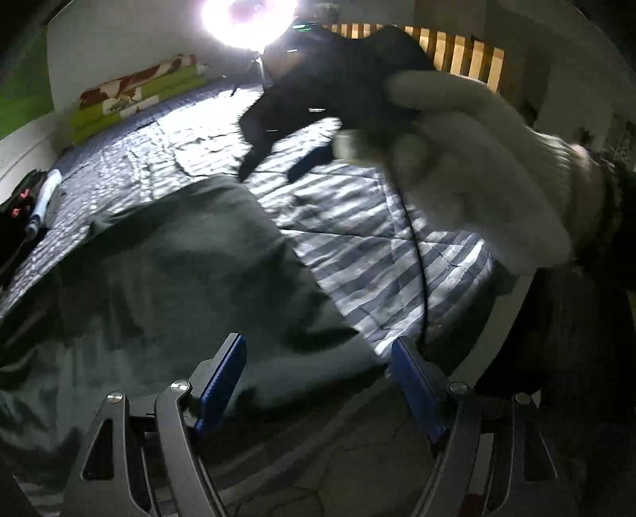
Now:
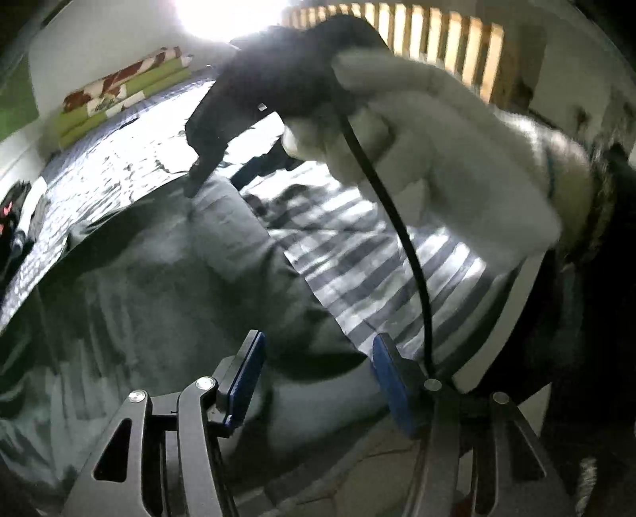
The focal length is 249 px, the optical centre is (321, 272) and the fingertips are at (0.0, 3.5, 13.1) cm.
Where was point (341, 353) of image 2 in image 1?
[337, 329]
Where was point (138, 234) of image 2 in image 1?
[160, 226]
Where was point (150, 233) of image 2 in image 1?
[172, 226]
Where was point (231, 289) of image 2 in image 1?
[246, 274]
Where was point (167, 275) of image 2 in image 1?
[188, 261]
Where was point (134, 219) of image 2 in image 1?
[155, 214]
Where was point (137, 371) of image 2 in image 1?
[154, 343]
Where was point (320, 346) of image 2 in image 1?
[320, 322]
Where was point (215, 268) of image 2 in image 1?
[233, 257]
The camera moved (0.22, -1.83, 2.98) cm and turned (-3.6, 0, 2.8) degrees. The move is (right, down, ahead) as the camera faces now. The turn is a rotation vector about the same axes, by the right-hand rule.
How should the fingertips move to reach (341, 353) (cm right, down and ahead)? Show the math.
Same point in image 1: (337, 329)
Lens distortion: small
With the camera's turn undone = (337, 329) rotated by (3.6, 0, -2.8) degrees = (339, 312)
Parallax in y = 312 - 353 = -41 px
Pixels from centre = 312 - 272 = 40 px
Depth = (focal length · move down - pixels from centre · move ahead) / parallax = (249 · (-1.83) - 40 · 2.98) / (-41) = (-455.67 - 119.2) / (-41) = -574.87 / (-41) = 14.0 cm
Right of the camera ≈ 1.2 cm
Down from the camera ≈ 4.8 cm
From the fingertips = (right, down, depth) - fingertips = (1.2, 4.8, 14.0) - (0.0, 3.5, 13.1) = (1.2, 1.3, 0.9) cm
Would the fingertips close on that exact spot? maybe
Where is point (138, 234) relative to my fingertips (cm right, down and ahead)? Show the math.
Same point in image 1: (160, 226)
Lens distortion: too large to triangulate
Estimated depth ≈ 18.2 cm
Right of the camera ≈ -16.9 cm
Down from the camera ≈ -3.5 cm
From the fingertips = (right, down, depth) - fingertips = (-16.9, -3.5, 18.2) - (0.0, 3.5, 13.1) = (-16.9, -7.0, 5.1) cm
Would the fingertips close on that exact spot? no
